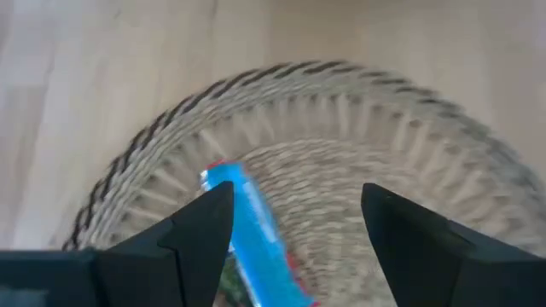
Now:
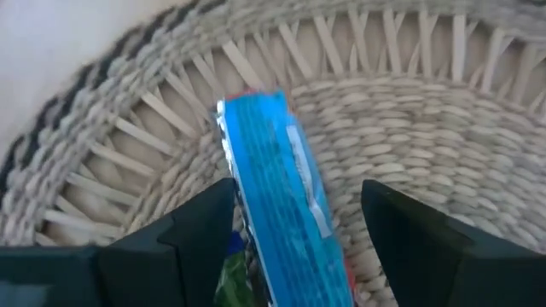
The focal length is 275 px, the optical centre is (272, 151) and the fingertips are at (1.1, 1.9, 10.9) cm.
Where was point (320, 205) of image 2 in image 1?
[270, 224]
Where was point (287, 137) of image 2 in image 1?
[243, 190]
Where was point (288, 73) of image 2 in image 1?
[242, 144]
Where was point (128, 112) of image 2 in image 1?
[146, 183]
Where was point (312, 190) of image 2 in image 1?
[264, 216]
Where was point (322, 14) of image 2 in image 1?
[258, 103]
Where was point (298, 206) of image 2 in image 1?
[255, 227]
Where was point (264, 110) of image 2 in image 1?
[229, 175]
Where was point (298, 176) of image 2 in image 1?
[252, 211]
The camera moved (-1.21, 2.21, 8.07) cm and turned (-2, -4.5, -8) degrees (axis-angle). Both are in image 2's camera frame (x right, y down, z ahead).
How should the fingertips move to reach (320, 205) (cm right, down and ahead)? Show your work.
Same point in image 1: (270, 224)
Lens distortion: small
With the camera's turn undone = (270, 224) rotated by (2, 4.5, 8) degrees = (282, 214)
Disparity in x = 282 - 320 = -38 px
Pixels from centre = 282 - 272 = 10 px
Depth = (focal length × move right - pixels from centre × move ahead) / disparity = (275 × (-1.21) - 10 × 8.07) / (-38) = (-332.75 - 80.7) / (-38) = -413.45 / (-38) = 10.9 cm
Right of the camera = (x - centre x) × depth / focal length = (320 - 272) × 10.9 / 275 = 1.9 cm
Down from the camera = (y - centre y) × depth / focal length = (205 - 151) × 10.9 / 275 = 2.1 cm
From the fingertips = (right, down, depth) - fingertips = (1.9, 2.1, 10.9) - (1.1, 1.9, 10.9) = (0.8, 0.2, 0.0) cm
Would the fingertips close on that exact spot? yes
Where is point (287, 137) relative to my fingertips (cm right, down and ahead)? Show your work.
Same point in image 1: (243, 190)
Lens distortion: small
With the camera's turn undone = (243, 190) rotated by (2, 4.5, 8) degrees = (260, 177)
Disparity in y = 177 - 137 = 40 px
Pixels from centre = 177 - 151 = 26 px
Depth = (focal length × move down - pixels from centre × move ahead) / disparity = (275 × 2.21 - 26 × 8.07) / 40 = (607.75 - 209.82) / 40 = 397.93 / 40 = 9.9 cm
Right of the camera = (x - centre x) × depth / focal length = (287 - 272) × 9.9 / 275 = 0.5 cm
Down from the camera = (y - centre y) × depth / focal length = (137 - 151) × 9.9 / 275 = -0.5 cm
From the fingertips = (right, down, depth) - fingertips = (0.5, -0.5, 9.9) - (1.1, 1.9, 10.9) = (-0.6, -2.4, -1.0) cm
Would the fingertips close on that exact spot? no
